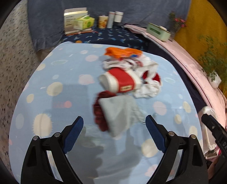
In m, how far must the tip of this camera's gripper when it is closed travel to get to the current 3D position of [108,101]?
0.039

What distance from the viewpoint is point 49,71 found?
23.7 cm

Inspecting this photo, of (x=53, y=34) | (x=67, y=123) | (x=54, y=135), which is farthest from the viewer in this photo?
(x=53, y=34)

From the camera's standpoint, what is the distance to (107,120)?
0.486 feet

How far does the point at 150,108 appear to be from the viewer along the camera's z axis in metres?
0.215

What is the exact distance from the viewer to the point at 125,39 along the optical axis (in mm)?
565

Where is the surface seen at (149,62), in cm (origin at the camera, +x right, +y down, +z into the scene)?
(10.5, -8.8, 23.3)

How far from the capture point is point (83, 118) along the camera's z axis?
0.568 ft

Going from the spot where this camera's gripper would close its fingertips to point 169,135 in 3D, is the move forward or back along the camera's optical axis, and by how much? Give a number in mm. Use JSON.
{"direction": "back", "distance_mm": 66}

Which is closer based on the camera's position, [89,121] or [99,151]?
[99,151]

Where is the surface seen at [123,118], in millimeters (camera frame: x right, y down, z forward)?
(20, 54, 169)

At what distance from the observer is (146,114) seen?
0.204 meters

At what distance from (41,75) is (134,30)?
0.820 metres

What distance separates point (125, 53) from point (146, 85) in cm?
10.2

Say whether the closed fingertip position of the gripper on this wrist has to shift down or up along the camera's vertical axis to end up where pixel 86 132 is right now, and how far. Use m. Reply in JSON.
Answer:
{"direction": "down", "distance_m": 0.047}

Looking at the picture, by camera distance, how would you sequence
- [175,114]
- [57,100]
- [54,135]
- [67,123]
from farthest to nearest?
1. [175,114]
2. [57,100]
3. [67,123]
4. [54,135]

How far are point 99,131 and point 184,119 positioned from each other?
0.271 metres

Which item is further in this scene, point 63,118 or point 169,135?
point 63,118

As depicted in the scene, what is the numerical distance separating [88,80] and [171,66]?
17.61 inches

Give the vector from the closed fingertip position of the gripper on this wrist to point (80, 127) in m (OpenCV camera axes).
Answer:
(-0.043, 0.010, -0.031)

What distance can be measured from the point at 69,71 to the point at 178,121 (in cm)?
37.9

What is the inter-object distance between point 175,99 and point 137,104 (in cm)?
16.8

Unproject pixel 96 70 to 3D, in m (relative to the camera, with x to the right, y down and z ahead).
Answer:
(-0.054, -0.066, 0.262)

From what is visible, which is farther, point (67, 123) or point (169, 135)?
point (67, 123)

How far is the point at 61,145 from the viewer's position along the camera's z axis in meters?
0.057

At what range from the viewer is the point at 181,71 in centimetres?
45.8

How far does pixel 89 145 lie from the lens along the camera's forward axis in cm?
14.3
